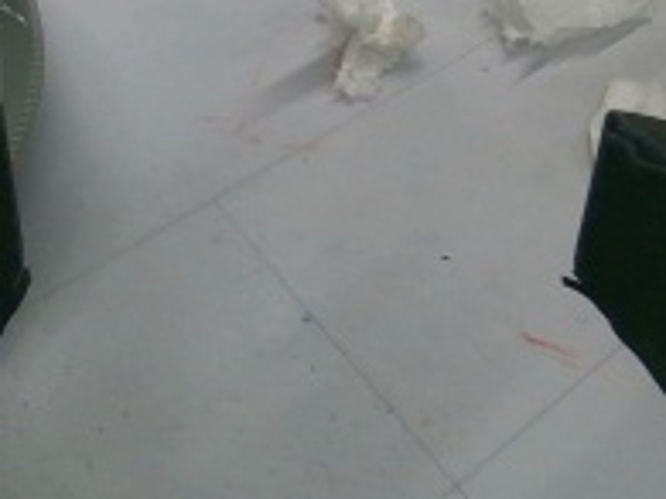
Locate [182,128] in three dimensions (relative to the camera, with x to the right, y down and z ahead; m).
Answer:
(-0.044, -0.035, 0.210)

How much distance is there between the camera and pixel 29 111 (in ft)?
0.548

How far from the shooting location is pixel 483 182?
208 mm

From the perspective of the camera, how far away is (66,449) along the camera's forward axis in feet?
0.524

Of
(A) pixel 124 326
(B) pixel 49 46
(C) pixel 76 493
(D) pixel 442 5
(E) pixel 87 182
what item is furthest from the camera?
(D) pixel 442 5

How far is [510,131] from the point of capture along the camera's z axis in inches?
8.61

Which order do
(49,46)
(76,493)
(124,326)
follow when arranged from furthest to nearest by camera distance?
(49,46), (124,326), (76,493)

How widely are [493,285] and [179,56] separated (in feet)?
0.382

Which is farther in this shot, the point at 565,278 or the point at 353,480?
the point at 565,278

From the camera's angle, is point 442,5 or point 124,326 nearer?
point 124,326

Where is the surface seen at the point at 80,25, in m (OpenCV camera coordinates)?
(-0.081, -0.072, 0.228)

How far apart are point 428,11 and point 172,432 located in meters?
0.157

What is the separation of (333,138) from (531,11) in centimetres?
7.8

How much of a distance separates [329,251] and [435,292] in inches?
1.12

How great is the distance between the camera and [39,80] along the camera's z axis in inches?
6.70

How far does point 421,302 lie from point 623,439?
5.3cm

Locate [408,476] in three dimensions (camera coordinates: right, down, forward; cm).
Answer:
(1.6, 4.9, 16.4)

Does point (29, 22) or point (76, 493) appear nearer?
point (76, 493)

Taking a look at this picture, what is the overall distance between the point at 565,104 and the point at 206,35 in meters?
0.111

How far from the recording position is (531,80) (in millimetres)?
230

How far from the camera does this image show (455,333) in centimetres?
18.3

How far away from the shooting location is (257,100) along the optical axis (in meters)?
0.217

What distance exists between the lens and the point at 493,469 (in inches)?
6.57
